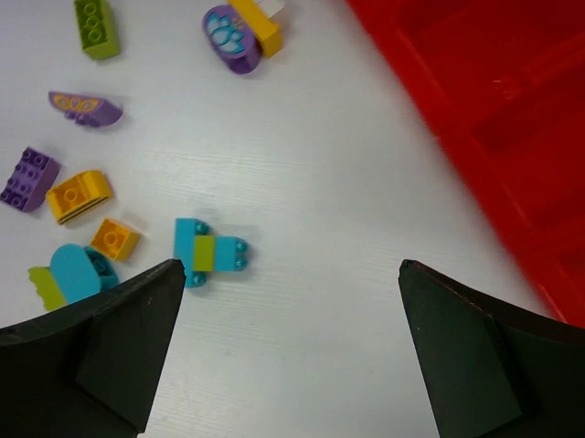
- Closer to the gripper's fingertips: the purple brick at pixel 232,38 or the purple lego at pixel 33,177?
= purple brick
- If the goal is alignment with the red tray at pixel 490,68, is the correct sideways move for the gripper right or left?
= right
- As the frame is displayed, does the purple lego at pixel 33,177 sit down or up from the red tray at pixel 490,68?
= down
